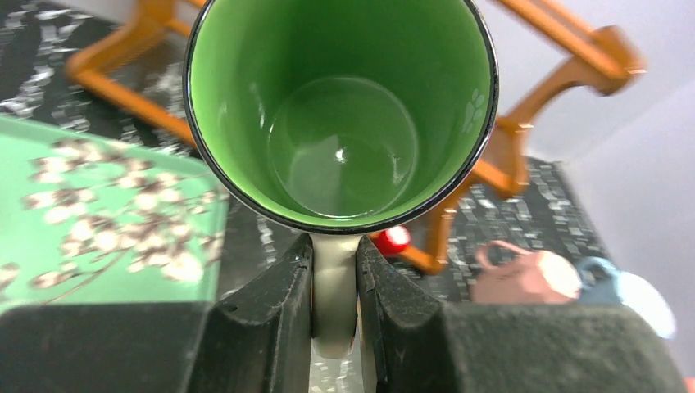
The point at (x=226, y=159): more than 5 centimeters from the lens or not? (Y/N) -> Y.
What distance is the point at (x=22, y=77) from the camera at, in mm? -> 380
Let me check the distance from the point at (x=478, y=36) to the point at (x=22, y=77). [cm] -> 48.0
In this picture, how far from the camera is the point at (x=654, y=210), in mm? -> 700
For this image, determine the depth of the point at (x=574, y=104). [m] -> 0.719
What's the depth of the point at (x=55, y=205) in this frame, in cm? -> 32.1
